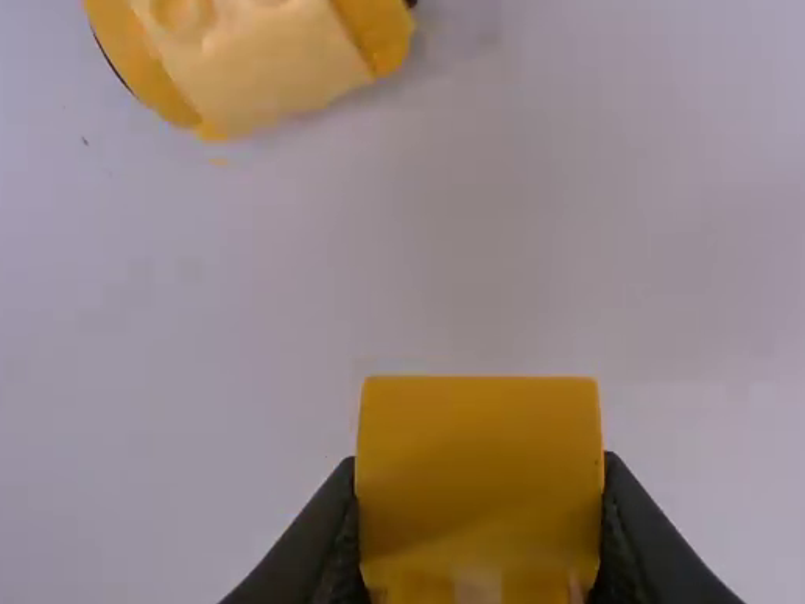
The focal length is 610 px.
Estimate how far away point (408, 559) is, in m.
0.08
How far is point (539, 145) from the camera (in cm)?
15.2
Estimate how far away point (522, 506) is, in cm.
7.7
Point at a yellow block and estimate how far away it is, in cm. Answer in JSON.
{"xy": [481, 469], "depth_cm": 7.8}
